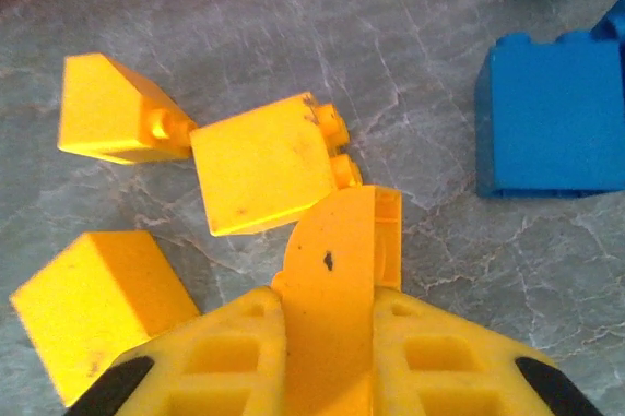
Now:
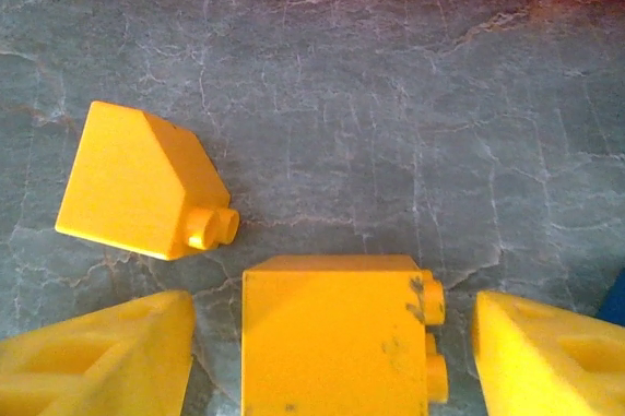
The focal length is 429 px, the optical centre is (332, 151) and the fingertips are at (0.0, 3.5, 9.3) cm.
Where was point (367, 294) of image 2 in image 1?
[275, 118]
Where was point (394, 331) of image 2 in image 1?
[300, 136]
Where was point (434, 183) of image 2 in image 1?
[336, 61]
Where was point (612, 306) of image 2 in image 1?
[480, 87]
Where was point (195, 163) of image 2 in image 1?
[152, 90]
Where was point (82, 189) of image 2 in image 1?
[72, 116]
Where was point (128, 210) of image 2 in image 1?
[105, 119]
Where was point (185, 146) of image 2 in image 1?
[142, 79]
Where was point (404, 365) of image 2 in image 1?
[312, 157]
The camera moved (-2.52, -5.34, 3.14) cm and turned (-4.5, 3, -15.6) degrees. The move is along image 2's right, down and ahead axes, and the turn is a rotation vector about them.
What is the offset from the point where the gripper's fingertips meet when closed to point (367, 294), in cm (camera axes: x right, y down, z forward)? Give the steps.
In image 1: (275, 118)
Lens distortion: small
With the camera's turn undone = (275, 118) rotated by (4.5, -3, 15.6) degrees = (267, 66)
Disparity in y = 66 - 294 = -228 px
Pixels from centre = 66 - 151 = -85 px
Depth = (focal length * move down - pixels from centre * move ahead) / disparity = (429 * (-5.34) - (-85) * 3.14) / (-228) = (-2290.86 - (-266.9)) / (-228) = -2023.96 / (-228) = 8.9 cm
Right of the camera = (x - centre x) * depth / focal length = (367 - 332) * 8.9 / 429 = 0.7 cm
Down from the camera = (y - centre y) * depth / focal length = (294 - 151) * 8.9 / 429 = 3.0 cm
From the fingertips = (right, down, depth) - fingertips = (0.7, 3.0, 8.9) - (0.0, 3.5, 9.3) = (0.7, -0.5, -0.4) cm
Between the fingers? yes
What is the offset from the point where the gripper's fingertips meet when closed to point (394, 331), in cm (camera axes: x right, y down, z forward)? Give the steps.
In image 1: (300, 136)
Lens distortion: small
With the camera's turn undone = (300, 136) rotated by (4.5, -3, 15.6) degrees = (287, 91)
Disparity in y = 91 - 331 = -240 px
Pixels from centre = 91 - 151 = -60 px
Depth = (focal length * move down - pixels from centre * move ahead) / disparity = (429 * (-5.34) - (-60) * 3.14) / (-240) = (-2290.86 - (-188.4)) / (-240) = -2102.46 / (-240) = 8.8 cm
Right of the camera = (x - centre x) * depth / focal length = (394 - 332) * 8.8 / 429 = 1.3 cm
Down from the camera = (y - centre y) * depth / focal length = (331 - 151) * 8.8 / 429 = 3.7 cm
From the fingertips = (right, down, depth) - fingertips = (1.3, 3.7, 8.8) - (0.0, 3.5, 9.3) = (1.3, 0.2, -0.5) cm
Between the fingers? yes
